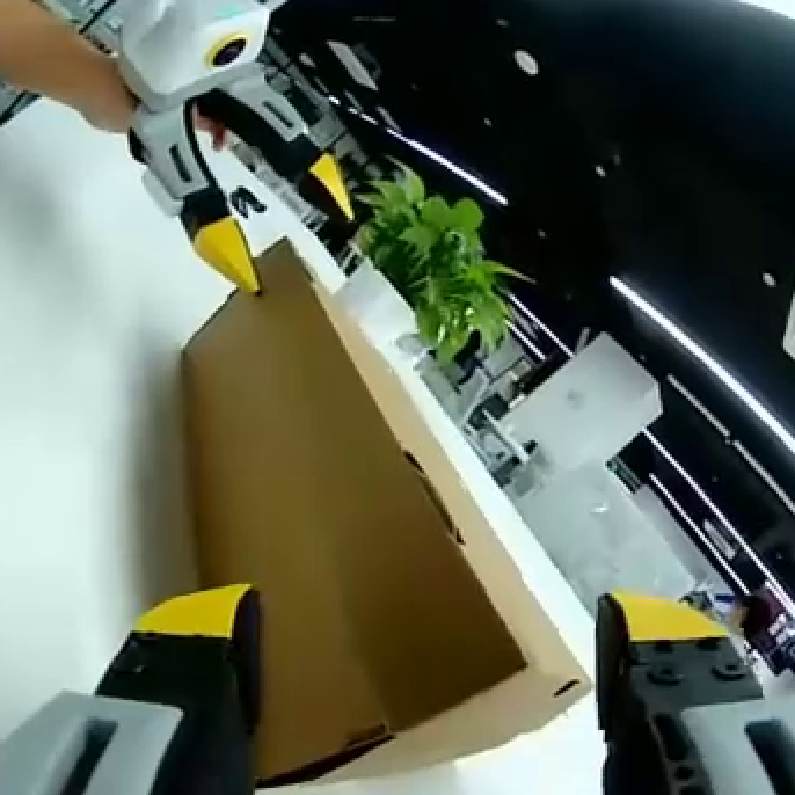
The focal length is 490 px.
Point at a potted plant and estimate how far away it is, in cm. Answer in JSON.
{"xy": [416, 239], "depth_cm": 76.7}
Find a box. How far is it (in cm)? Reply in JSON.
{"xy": [411, 657], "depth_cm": 12.0}
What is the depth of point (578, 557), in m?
1.078
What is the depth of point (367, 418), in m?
0.179
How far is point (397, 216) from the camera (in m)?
0.815
